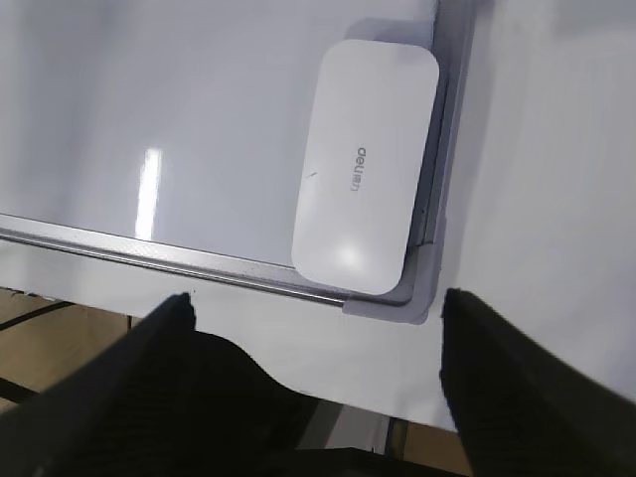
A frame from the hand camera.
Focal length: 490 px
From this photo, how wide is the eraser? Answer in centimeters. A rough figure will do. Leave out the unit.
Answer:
6
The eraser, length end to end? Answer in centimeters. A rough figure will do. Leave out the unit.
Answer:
13
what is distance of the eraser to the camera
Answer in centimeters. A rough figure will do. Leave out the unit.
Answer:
25
